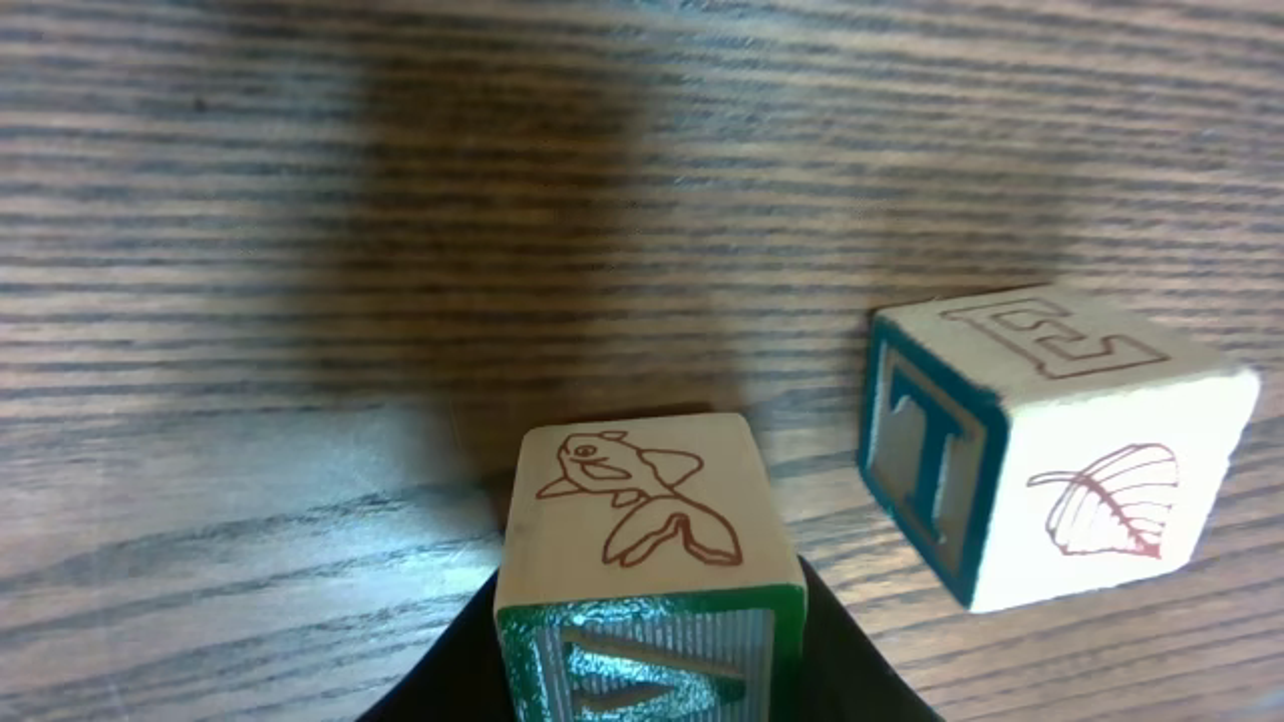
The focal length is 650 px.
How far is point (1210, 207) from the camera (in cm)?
9.6
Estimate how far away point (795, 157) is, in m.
0.082
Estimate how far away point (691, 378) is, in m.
0.092
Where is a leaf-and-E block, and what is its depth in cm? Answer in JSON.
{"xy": [1058, 414], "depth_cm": 6.7}
